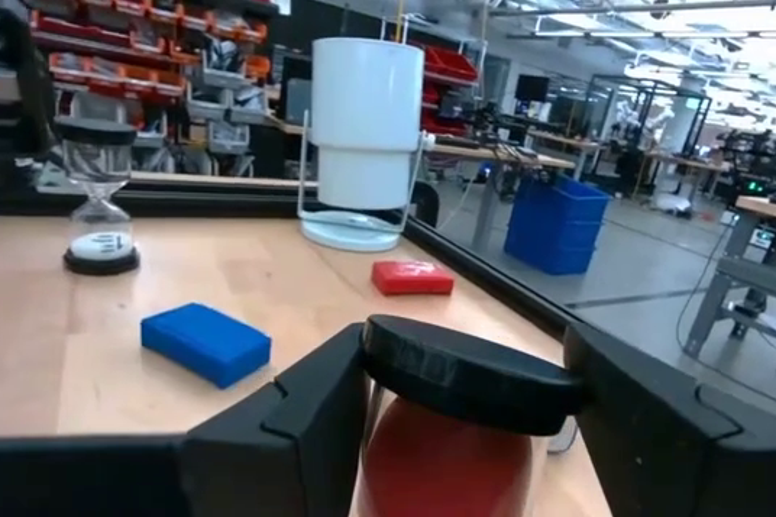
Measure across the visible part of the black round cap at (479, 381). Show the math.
Actual size ≈ 4.2 cm
Endpoints: (363, 346), (577, 411)
Size in the image = √((577 − 363)² + (411 − 346)²) = 224 px
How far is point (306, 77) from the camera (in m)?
1.937
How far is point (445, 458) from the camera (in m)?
0.082
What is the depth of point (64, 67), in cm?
163.1
